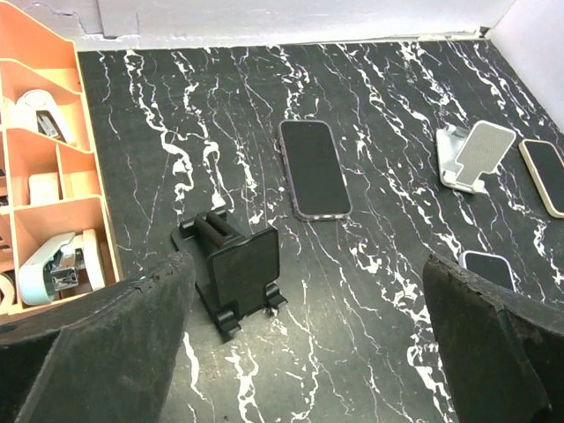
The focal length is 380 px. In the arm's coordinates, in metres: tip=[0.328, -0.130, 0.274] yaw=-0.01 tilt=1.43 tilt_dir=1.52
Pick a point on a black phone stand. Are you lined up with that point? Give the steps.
Black phone stand: at (233, 269)
Where the gripper would land if it went straight down: (226, 368)
Error right in the image ~ -0.012 m
Error up in the image ~ 0.068 m
Image right, in the arm's axes = (cos(yaw), sin(yaw)) = (cos(-0.01), sin(-0.01)) = (1.000, -0.010)
Image up, in the arm's axes = (-sin(yaw), cos(yaw)) = (0.010, 1.000)
Move = error right * image right + error up * image up = -0.012 * (1.000, -0.010) + 0.068 * (0.010, 1.000) = (-0.011, 0.068) m
Target = tip + move = (0.328, -0.130) + (-0.011, 0.068) = (0.317, -0.062) m
Length of the move = sqrt((-0.011)**2 + 0.068**2) = 0.069 m
Lined up (within 0.02 m)? 0.069 >= 0.02, so no
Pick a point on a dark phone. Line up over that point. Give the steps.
Dark phone: at (315, 168)
Where the gripper would land if it went straight down: (226, 368)
Error right in the image ~ 0.083 m
Error up in the image ~ 0.246 m
Image right, in the arm's axes = (cos(yaw), sin(yaw)) = (cos(-0.01), sin(-0.01)) = (1.000, -0.010)
Image up, in the arm's axes = (-sin(yaw), cos(yaw)) = (0.010, 1.000)
Move = error right * image right + error up * image up = 0.083 * (1.000, -0.010) + 0.246 * (0.010, 1.000) = (0.085, 0.245) m
Target = tip + move = (0.328, -0.130) + (0.085, 0.245) = (0.413, 0.115) m
Length of the move = sqrt(0.085**2 + 0.245**2) = 0.259 m
Already lined up (within 0.02 m)? 0.259 >= 0.02, so no
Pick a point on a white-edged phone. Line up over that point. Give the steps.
White-edged phone: at (487, 267)
Where the gripper would land if it went straight down: (226, 368)
Error right in the image ~ 0.322 m
Error up in the image ~ 0.138 m
Image right, in the arm's axes = (cos(yaw), sin(yaw)) = (cos(-0.01), sin(-0.01)) = (1.000, -0.010)
Image up, in the arm's axes = (-sin(yaw), cos(yaw)) = (0.010, 1.000)
Move = error right * image right + error up * image up = 0.322 * (1.000, -0.010) + 0.138 * (0.010, 1.000) = (0.323, 0.135) m
Target = tip + move = (0.328, -0.130) + (0.323, 0.135) = (0.651, 0.005) m
Length of the move = sqrt(0.323**2 + 0.135**2) = 0.350 m
Already lined up (within 0.02 m)? 0.350 >= 0.02, so no
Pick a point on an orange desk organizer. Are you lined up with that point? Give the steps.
Orange desk organizer: at (44, 176)
Where the gripper would land if it went straight down: (226, 368)
Error right in the image ~ -0.190 m
Error up in the image ~ 0.147 m
Image right, in the arm's axes = (cos(yaw), sin(yaw)) = (cos(-0.01), sin(-0.01)) = (1.000, -0.010)
Image up, in the arm's axes = (-sin(yaw), cos(yaw)) = (0.010, 1.000)
Move = error right * image right + error up * image up = -0.190 * (1.000, -0.010) + 0.147 * (0.010, 1.000) = (-0.189, 0.149) m
Target = tip + move = (0.328, -0.130) + (-0.189, 0.149) = (0.139, 0.019) m
Length of the move = sqrt((-0.189)**2 + 0.149**2) = 0.241 m
Lined up (within 0.02 m)? 0.241 >= 0.02, so no
